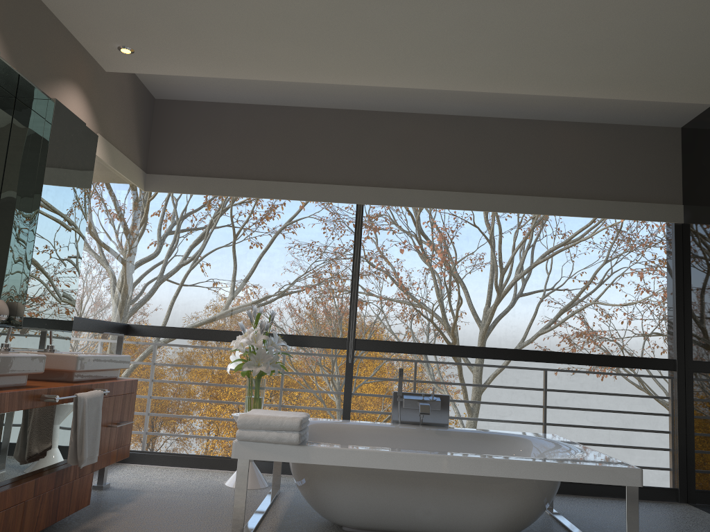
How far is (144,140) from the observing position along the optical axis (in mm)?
5056

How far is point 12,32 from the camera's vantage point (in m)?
3.17

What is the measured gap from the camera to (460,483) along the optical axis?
3.13 m

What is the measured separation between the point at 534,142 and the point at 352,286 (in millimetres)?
1936

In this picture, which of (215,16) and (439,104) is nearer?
(215,16)

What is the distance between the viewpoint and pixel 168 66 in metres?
4.14

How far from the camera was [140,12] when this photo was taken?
3482 millimetres

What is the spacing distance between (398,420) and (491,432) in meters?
0.64

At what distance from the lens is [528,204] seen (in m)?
5.03

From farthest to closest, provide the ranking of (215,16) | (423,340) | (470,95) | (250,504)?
(423,340) → (470,95) → (250,504) → (215,16)

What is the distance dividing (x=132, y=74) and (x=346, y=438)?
10.4ft

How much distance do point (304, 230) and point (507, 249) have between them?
235 centimetres

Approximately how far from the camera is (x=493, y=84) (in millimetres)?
4091

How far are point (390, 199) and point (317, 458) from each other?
2.61m

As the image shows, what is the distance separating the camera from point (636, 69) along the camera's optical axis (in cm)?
376

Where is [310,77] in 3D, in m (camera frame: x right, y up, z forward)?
(-0.30, 1.23, 4.16)

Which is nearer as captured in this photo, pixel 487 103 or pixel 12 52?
pixel 12 52

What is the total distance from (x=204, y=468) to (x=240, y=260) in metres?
2.93

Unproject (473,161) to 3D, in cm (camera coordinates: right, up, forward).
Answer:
(98, 82, 511)

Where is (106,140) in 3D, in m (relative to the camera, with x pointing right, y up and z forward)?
(-1.75, 0.84, 4.33)

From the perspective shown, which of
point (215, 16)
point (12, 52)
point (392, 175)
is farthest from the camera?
point (392, 175)

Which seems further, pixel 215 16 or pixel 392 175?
pixel 392 175

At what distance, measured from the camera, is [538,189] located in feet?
16.6
